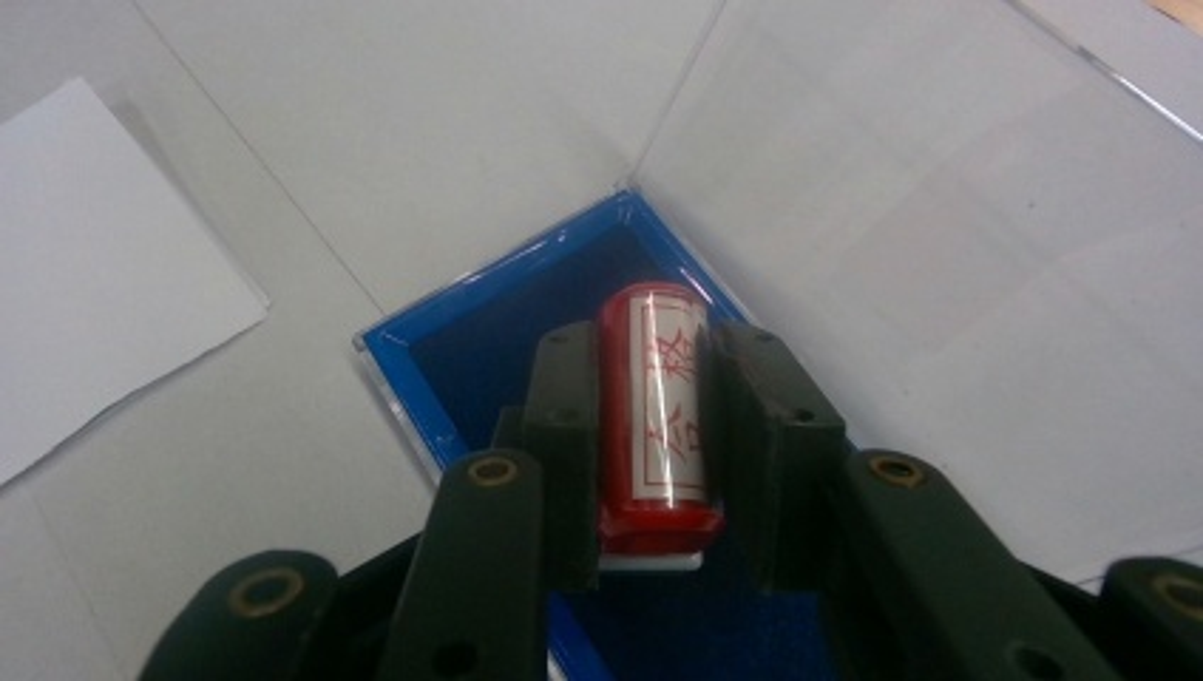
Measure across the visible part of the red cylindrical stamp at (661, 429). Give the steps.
True size ~ 4.1 cm
Endpoints: (661, 285), (661, 554)
Apparent size = 554 - 285 = 269 px
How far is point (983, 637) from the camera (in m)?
0.048
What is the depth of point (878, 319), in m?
0.177
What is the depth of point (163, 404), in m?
0.158
